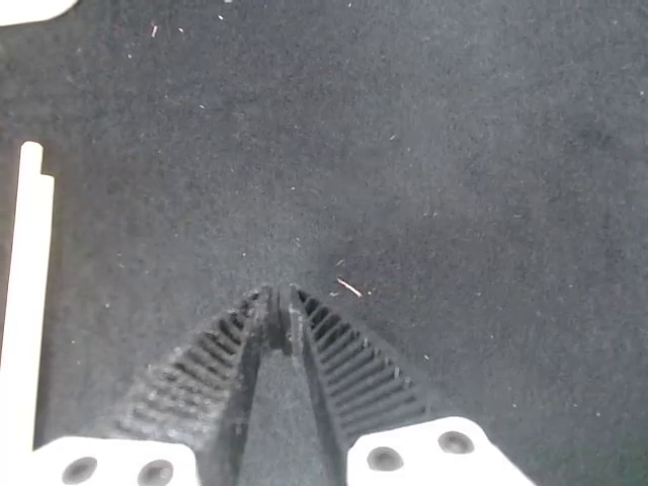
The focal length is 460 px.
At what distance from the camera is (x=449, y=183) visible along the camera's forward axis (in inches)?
5.82

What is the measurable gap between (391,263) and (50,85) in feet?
0.416

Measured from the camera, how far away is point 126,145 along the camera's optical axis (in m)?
0.151

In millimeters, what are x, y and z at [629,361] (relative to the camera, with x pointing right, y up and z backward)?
(97, -39, -144)

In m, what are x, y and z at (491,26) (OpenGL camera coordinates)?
(0.056, 0.067, -0.149)

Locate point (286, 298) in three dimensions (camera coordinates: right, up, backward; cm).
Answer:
(-1.0, -2.0, -14.6)

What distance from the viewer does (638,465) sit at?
14.3 cm

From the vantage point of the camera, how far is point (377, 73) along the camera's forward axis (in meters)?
0.150

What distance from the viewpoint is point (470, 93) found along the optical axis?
148mm

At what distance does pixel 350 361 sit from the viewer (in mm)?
101

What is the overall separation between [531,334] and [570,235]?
0.034 meters

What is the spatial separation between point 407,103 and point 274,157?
0.046 meters

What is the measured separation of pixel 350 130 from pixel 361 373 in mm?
82

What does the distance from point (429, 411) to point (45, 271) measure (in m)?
0.128

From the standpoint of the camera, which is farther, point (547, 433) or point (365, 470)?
point (547, 433)

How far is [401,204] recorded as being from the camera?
0.148 metres

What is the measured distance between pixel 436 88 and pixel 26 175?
136 mm

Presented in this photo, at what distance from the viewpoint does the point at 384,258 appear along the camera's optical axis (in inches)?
5.82

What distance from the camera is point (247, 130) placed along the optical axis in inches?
5.92

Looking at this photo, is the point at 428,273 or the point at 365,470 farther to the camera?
the point at 428,273
